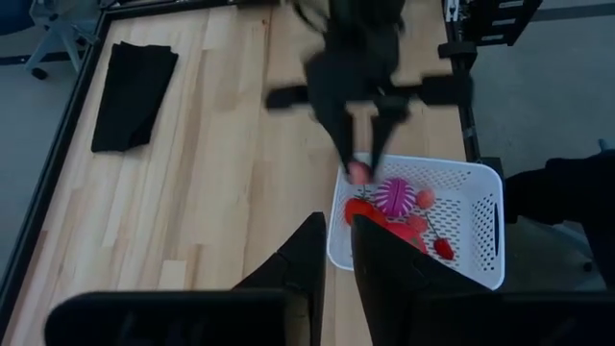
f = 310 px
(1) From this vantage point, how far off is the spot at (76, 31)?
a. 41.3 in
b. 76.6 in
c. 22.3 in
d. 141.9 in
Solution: b
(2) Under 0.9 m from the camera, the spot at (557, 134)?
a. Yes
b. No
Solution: b
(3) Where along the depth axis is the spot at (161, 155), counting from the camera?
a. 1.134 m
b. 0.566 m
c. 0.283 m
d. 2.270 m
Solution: b
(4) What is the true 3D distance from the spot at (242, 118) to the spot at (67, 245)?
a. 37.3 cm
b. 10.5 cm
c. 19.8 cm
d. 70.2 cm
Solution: a
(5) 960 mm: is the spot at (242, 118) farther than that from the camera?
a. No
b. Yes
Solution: a
